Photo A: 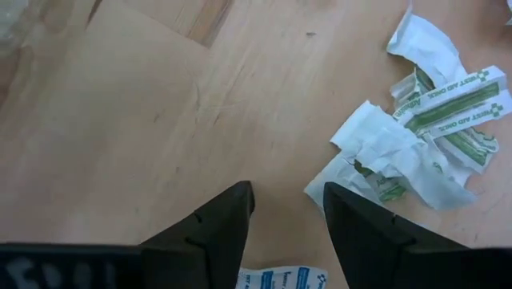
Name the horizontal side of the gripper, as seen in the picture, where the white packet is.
right
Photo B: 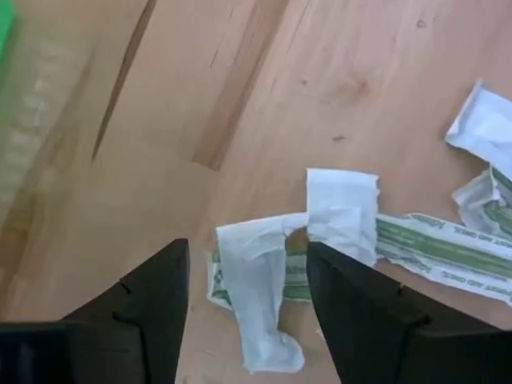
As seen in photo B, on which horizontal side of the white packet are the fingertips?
left
